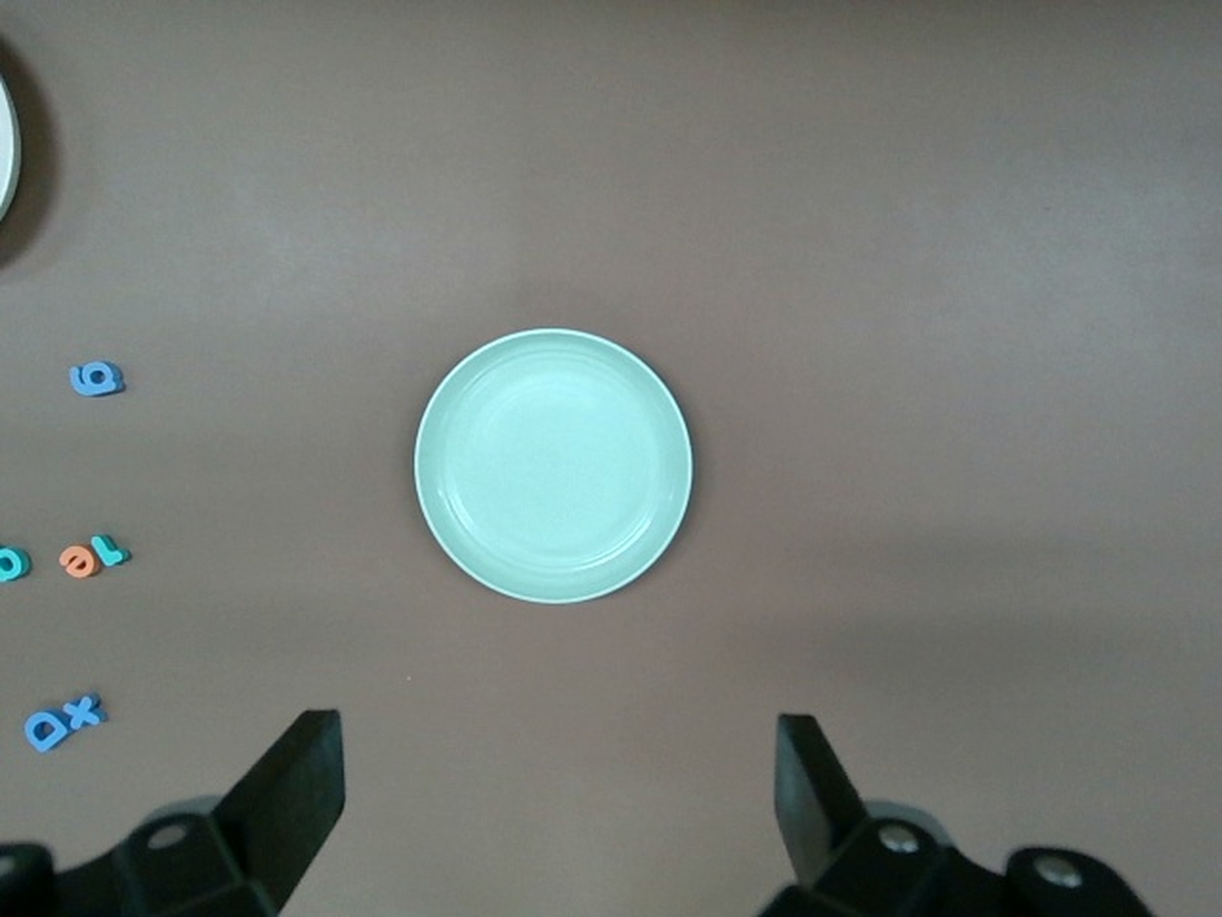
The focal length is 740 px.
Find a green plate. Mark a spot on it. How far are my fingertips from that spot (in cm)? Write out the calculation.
Where the fingertips would meet: pixel (566, 730), depth ≈ 16.4 cm
Green plate: pixel (554, 447), depth ≈ 54.4 cm
Ahead = object depth - fingertip depth = 54.4 - 16.4 = 38.0 cm
Right of the fingertips ≈ -3.4 cm
Down from the fingertips ≈ -7.0 cm
Distance = sqrt(ahead^2 + right^2 + down^2) = sqrt(38.0^2 + (-3.4)^2 + (-7.0)^2) = 38.8 cm
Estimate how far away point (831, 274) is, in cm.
52.8
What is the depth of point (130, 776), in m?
0.598
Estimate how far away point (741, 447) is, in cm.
54.5
